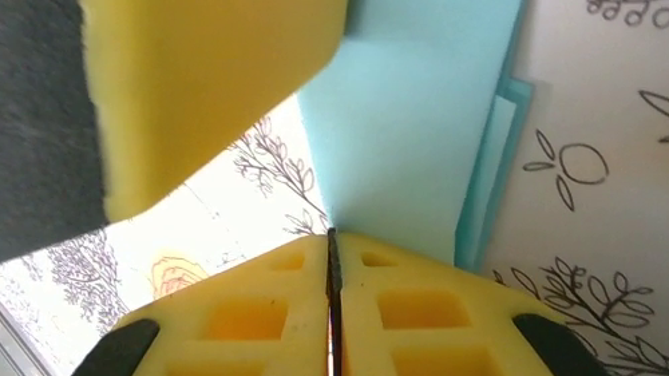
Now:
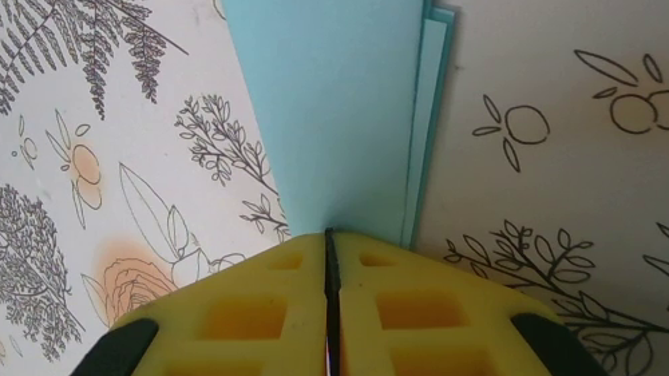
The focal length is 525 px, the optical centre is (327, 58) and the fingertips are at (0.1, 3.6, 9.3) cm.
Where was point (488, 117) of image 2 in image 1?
[540, 153]
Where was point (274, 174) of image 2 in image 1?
[322, 192]
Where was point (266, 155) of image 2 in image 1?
[309, 173]
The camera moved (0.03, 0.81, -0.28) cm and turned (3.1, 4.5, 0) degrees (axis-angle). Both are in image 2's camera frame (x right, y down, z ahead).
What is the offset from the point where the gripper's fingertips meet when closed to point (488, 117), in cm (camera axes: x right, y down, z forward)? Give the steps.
Same point in image 1: (540, 153)
Lens distortion: small
With the camera's turn undone = (540, 153) rotated by (-3.1, -4.5, 0) degrees = (495, 180)
Parallax in y = 180 − 117 = 63 px
Pixels from centre = 180 − 58 = 122 px
Depth = (focal length × move down − pixels from centre × move ahead) ÷ parallax = (525 × 0.81 − 122 × (-0.28)) ÷ 63 = (425.25 − (-34.16)) ÷ 63 = 459.41 ÷ 63 = 7.3 cm
Right of the camera = (x − centre x) × depth ÷ focal length = (488 − 327) × 7.3 ÷ 525 = 2.2 cm
Down from the camera = (y − centre y) × depth ÷ focal length = (117 − 58) × 7.3 ÷ 525 = 0.8 cm
Offset = (right, down, depth) − fingertips = (2.2, 0.8, 7.3) − (0.1, 3.6, 9.3) = (2.1, -2.8, -2.0) cm
Would the fingertips close on that exact spot? no
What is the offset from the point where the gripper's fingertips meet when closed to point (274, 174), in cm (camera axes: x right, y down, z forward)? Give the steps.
Same point in image 1: (322, 192)
Lens distortion: small
With the camera's turn undone = (322, 192) rotated by (-3.1, -4.5, 0) degrees = (280, 223)
Parallax in y = 223 − 174 = 49 px
Pixels from centre = 223 − 58 = 165 px
Depth = (focal length × move down − pixels from centre × move ahead) ÷ parallax = (525 × 0.81 − 165 × (-0.28)) ÷ 49 = (425.25 − (-46.2)) ÷ 49 = 471.45 ÷ 49 = 9.6 cm
Right of the camera = (x − centre x) × depth ÷ focal length = (274 − 327) × 9.6 ÷ 525 = -1.0 cm
Down from the camera = (y − centre y) × depth ÷ focal length = (174 − 58) × 9.6 ÷ 525 = 2.1 cm
Offset = (right, down, depth) − fingertips = (-1.0, 2.1, 9.6) − (0.1, 3.6, 9.3) = (-1.1, -1.5, 0.3) cm
Would the fingertips close on that exact spot? maybe
